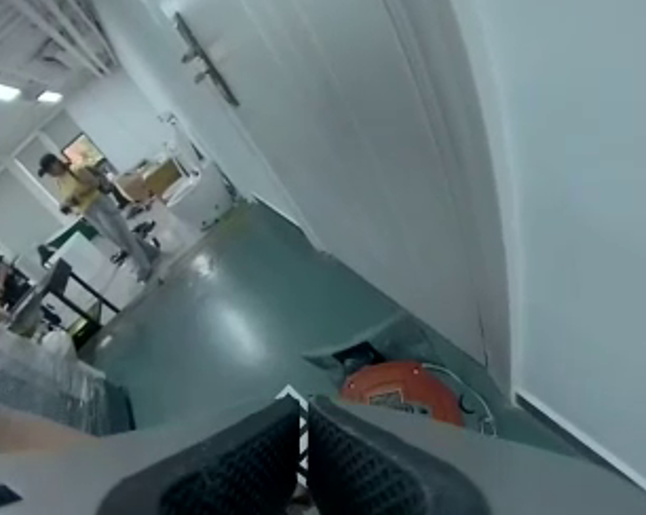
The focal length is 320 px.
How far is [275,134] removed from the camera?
36.94 inches

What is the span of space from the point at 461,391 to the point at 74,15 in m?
4.560

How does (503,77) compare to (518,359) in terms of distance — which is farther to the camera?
(518,359)

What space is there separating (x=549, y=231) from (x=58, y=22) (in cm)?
434.9

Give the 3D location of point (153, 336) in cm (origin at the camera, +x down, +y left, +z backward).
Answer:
(62.1, 128.2, -219.3)

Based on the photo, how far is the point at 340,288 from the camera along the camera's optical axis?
152.8cm

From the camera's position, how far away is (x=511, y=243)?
39.7 cm

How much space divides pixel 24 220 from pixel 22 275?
2525 mm

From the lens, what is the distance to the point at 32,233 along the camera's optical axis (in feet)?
13.426

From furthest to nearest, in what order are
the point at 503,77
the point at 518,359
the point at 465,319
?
the point at 465,319 → the point at 518,359 → the point at 503,77

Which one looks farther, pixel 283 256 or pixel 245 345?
pixel 283 256

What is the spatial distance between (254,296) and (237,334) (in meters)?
0.279

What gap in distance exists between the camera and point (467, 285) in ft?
2.026

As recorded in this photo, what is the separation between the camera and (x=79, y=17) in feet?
7.894

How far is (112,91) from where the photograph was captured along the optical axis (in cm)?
389.5

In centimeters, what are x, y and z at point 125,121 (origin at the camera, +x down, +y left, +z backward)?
(-213.0, 308.1, -416.0)

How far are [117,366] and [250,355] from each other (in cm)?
139.0

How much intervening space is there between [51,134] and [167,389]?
15.959 feet

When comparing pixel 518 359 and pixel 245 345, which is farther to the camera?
pixel 245 345

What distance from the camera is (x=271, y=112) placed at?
82.1 cm

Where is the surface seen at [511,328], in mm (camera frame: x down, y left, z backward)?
(127, -333, -520)

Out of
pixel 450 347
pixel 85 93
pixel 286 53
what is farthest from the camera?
pixel 85 93

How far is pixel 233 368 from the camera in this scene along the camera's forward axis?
1513mm
